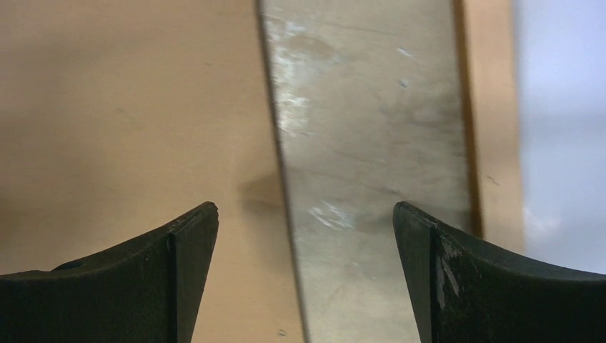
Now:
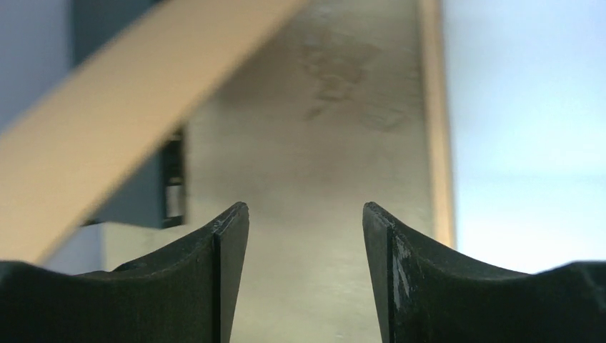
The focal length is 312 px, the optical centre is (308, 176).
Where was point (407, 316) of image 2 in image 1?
on the gripper
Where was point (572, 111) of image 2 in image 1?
out of view
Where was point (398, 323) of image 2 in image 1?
on the gripper
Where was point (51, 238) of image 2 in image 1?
out of view
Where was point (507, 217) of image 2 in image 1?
out of view
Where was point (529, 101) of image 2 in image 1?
out of view
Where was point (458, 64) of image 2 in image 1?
[535, 92]
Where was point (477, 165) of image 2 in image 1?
hidden
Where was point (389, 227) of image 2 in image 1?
on the gripper
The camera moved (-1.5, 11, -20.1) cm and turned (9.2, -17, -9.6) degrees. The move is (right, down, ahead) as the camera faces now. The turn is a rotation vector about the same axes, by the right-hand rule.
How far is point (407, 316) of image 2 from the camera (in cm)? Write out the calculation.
Same point in image 1: it moves with the camera, so can't triangulate
Depth by eye ≈ 8.2 cm
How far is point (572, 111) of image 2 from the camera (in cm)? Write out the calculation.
Same point in image 1: out of view, so can't triangulate
Depth by eye ≈ 25.5 cm
